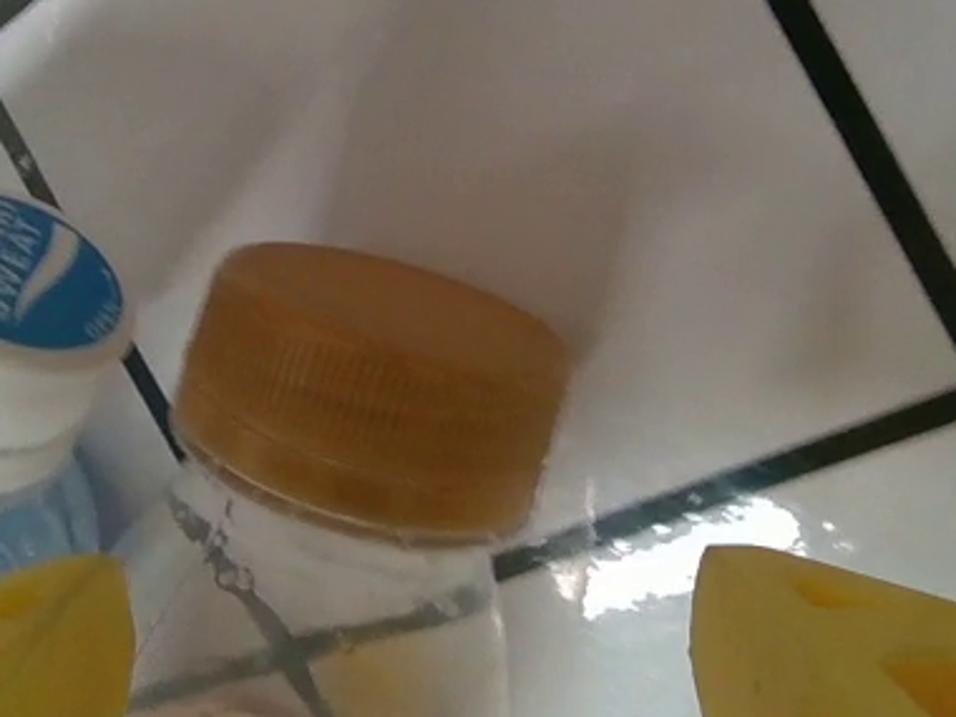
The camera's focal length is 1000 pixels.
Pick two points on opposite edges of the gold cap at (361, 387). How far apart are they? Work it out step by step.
Actual size ≈ 3.7 cm
Edges: (195, 335), (546, 445)
Size in the image = √((546 - 195)² + (445 - 335)²) = 368 px
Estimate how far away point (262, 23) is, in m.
0.127
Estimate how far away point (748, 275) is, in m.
0.112
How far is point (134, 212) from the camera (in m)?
0.140
